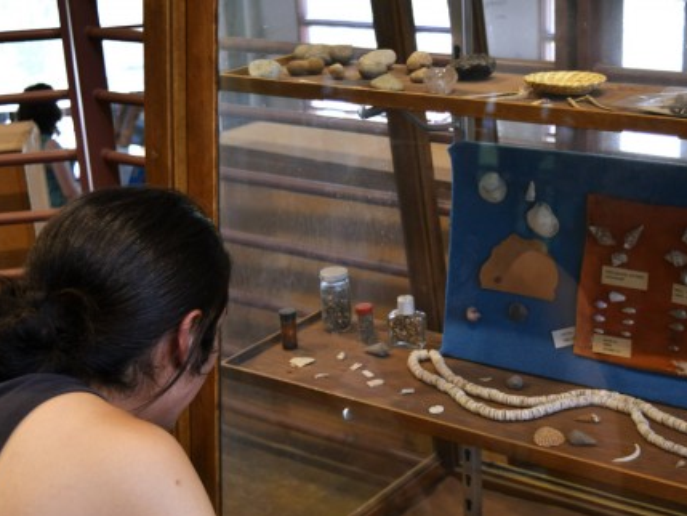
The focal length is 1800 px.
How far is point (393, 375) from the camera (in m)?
2.035
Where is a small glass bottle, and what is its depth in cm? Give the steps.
Position in the image: (335, 298)
Endpoints: (332, 266), (337, 330)
Span in pixels = √((337 − 332)² + (330 − 266)²) = 64 px
Physical span ≈ 7.5 cm
Distance = focal length × physical span ÷ span in pixels = 1800 × 7.5 ÷ 64 = 210.9 cm
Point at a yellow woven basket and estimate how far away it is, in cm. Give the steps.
Position in the image: (564, 82)
Endpoints: (524, 80), (606, 79)
Span in pixels = √((606 − 524)² + (80 − 79)²) = 82 px
Physical span ≈ 8.0 cm
Distance = focal length × physical span ÷ span in pixels = 1800 × 8.0 ÷ 82 = 175.6 cm
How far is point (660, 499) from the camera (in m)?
1.827
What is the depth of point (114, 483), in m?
1.542
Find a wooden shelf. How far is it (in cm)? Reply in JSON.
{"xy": [566, 460], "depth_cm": 186.7}
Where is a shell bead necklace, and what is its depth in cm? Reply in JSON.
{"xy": [617, 404], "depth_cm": 187.7}
